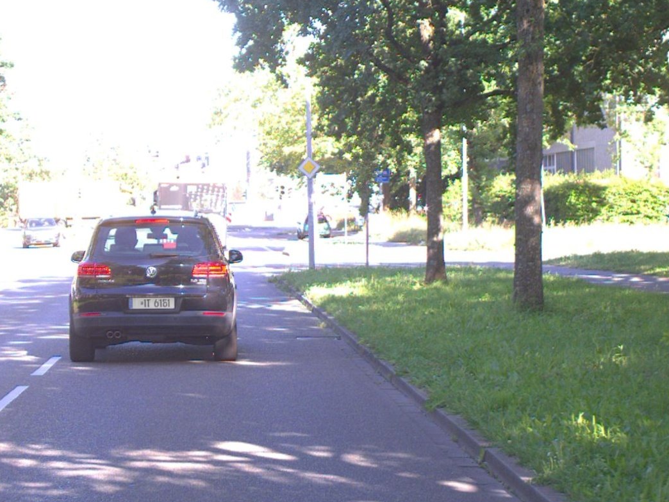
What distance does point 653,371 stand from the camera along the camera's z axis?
18.5m

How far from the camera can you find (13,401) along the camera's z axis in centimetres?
1851

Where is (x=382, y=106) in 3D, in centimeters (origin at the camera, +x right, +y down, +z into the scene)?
(91, -270, 4136)

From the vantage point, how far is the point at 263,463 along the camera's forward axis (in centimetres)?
1388

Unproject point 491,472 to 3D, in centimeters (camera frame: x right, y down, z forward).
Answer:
(96, 135, 1351)

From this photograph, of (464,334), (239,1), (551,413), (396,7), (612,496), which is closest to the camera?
(612,496)

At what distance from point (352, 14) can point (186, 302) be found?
16.5 metres

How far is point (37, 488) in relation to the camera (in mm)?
12501

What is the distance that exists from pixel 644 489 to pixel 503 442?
122 inches

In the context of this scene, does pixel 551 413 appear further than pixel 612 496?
Yes

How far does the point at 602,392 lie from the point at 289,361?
802 centimetres

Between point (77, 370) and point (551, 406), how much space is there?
7.84m

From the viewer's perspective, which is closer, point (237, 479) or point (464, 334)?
point (237, 479)

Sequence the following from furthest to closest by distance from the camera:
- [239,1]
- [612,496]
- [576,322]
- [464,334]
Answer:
1. [239,1]
2. [576,322]
3. [464,334]
4. [612,496]

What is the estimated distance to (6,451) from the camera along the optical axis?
47.7 feet

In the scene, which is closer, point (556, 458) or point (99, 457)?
point (556, 458)

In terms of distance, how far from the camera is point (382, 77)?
129 feet

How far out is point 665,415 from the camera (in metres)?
15.3

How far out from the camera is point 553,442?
13261mm

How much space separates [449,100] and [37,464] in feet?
91.7

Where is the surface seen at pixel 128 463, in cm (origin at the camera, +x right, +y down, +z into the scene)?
(-129, 132, 1374)

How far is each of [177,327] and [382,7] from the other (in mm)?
14910

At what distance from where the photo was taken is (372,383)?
20749 mm
